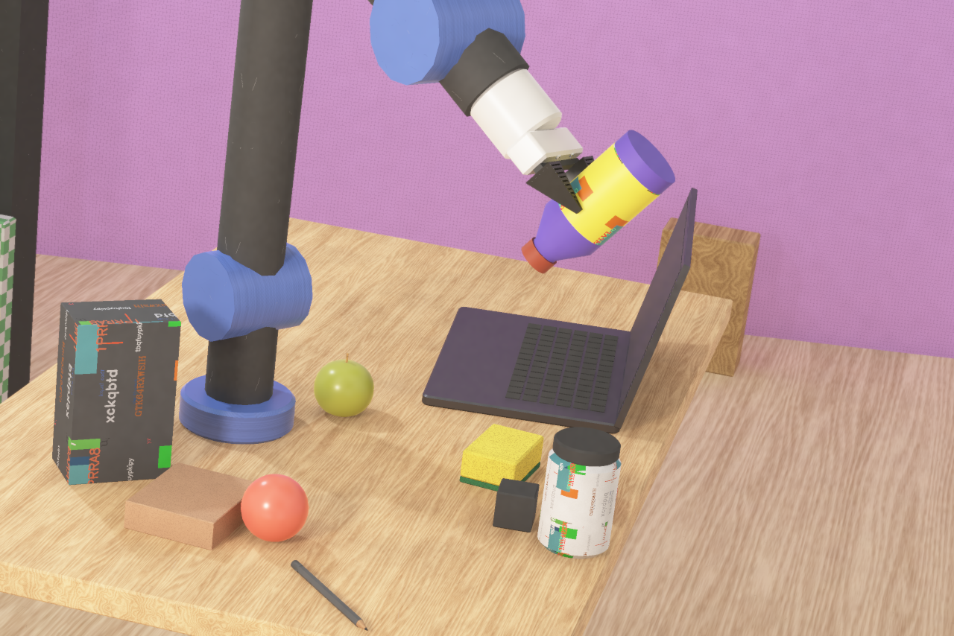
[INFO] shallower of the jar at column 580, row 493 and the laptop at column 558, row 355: jar
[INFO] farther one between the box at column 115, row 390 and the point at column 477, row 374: point at column 477, row 374
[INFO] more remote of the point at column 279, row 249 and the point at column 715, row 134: point at column 715, row 134
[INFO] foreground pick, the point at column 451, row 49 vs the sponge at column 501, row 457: point at column 451, row 49
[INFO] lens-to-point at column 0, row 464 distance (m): 2.09
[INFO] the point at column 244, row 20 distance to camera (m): 2.09
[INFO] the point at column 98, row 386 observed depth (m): 2.04
